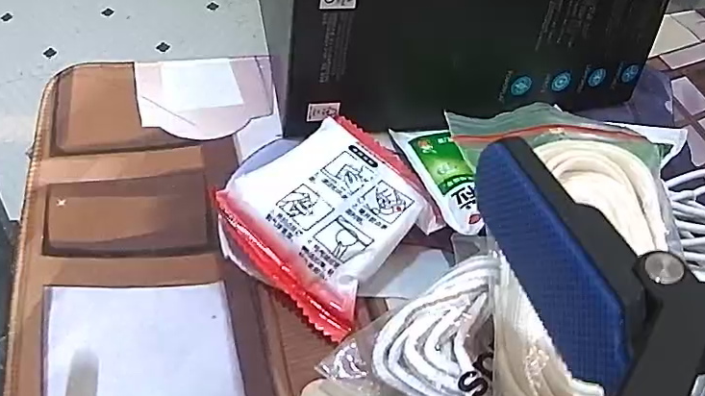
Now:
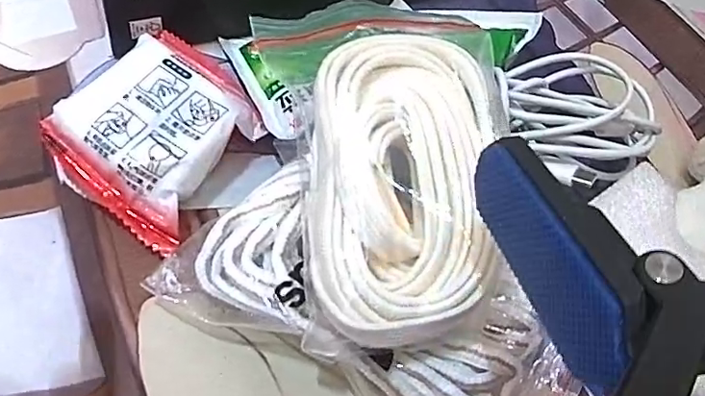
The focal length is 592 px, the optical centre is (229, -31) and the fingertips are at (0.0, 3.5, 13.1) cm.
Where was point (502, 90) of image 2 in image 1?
[666, 200]
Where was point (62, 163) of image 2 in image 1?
[232, 238]
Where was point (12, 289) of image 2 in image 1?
[165, 361]
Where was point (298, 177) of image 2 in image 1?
[484, 271]
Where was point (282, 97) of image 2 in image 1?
[458, 193]
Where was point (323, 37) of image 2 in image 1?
[515, 138]
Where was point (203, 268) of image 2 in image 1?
[381, 355]
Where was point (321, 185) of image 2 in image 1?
[513, 282]
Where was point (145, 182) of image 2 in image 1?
[328, 266]
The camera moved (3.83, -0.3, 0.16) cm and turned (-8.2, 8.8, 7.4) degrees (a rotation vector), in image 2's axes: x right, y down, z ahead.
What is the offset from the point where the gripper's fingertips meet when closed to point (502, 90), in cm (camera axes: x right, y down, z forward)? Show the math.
In image 1: (666, 200)
Lens distortion: too large to triangulate
Depth ≈ 16.9 cm
Right of the camera ≈ 8.6 cm
Down from the camera ≈ 3.8 cm
From the fingertips = (right, down, depth) - fingertips = (8.6, 3.8, 16.9) - (0.0, 3.5, 13.1) = (8.6, 0.3, 3.8) cm
Would closing now pinch that exact spot? no
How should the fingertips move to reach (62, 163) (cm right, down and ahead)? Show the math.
In image 1: (232, 238)
Lens distortion: too large to triangulate
Depth ≈ 17.7 cm
Right of the camera ≈ -5.3 cm
Down from the camera ≈ 6.2 cm
From the fingertips = (right, down, depth) - fingertips = (-5.3, 6.2, 17.7) - (0.0, 3.5, 13.1) = (-5.3, 2.7, 4.6) cm
Would closing now pinch that exact spot? no
